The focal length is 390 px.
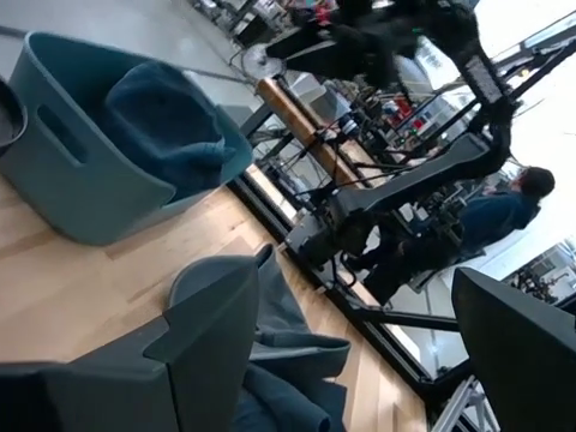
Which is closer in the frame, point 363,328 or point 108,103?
point 108,103

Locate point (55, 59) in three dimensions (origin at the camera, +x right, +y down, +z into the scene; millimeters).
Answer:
(-229, -156, 410)

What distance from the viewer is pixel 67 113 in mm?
338

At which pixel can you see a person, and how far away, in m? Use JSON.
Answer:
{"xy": [505, 209], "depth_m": 1.768}

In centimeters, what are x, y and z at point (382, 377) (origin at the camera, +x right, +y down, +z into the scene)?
(17.0, 29.2, 68.4)

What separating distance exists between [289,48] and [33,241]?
343 mm

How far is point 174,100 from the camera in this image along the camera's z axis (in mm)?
474

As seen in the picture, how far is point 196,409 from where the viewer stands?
2.66 inches

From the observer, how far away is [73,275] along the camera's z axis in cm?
37.7

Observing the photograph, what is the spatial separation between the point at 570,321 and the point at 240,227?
0.612m

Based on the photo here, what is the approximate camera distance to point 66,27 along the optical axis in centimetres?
251.7

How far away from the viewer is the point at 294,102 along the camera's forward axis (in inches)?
71.22

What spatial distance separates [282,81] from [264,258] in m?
1.525

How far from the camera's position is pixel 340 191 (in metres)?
0.726

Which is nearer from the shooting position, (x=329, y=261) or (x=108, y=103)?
(x=108, y=103)

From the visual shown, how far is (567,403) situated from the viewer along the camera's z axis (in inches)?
2.36

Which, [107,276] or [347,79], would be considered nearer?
[107,276]

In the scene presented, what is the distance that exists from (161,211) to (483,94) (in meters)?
0.499
